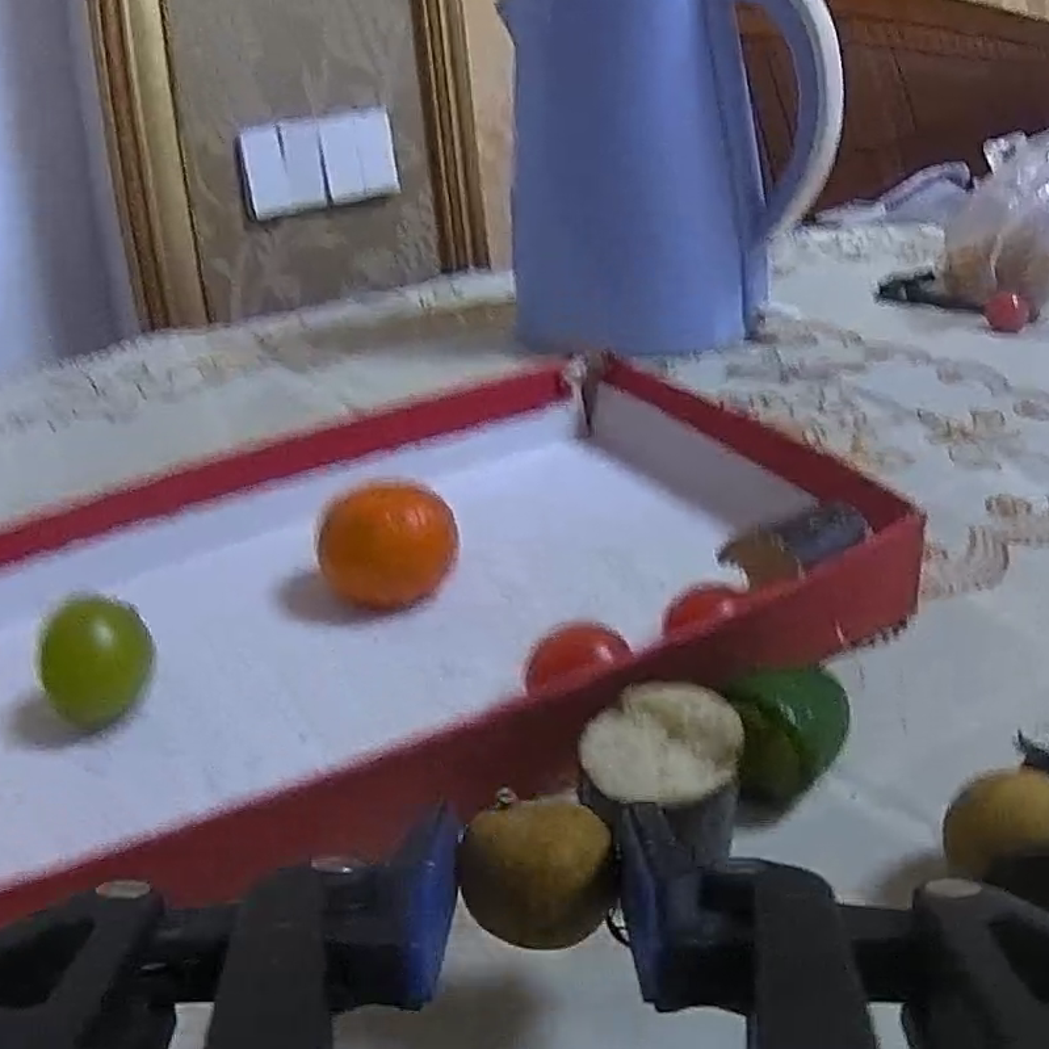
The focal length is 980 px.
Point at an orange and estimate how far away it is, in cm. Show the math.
Pixel: (385, 538)
Edges: (317, 546), (457, 546)
Span in the image = 457 - 317 = 140 px
Real span: about 4.4 cm
Distance from the camera = focal length * real span / span in the image = 980 * 4.4 / 140 = 30.8 cm
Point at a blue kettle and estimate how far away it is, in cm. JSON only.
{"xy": [647, 218], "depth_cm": 49.6}
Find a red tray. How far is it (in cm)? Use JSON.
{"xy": [297, 727], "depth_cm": 25.6}
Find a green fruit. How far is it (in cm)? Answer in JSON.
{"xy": [93, 645], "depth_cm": 24.5}
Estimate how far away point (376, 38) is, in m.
0.92
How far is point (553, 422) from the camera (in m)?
0.41
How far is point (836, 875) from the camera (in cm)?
19.7
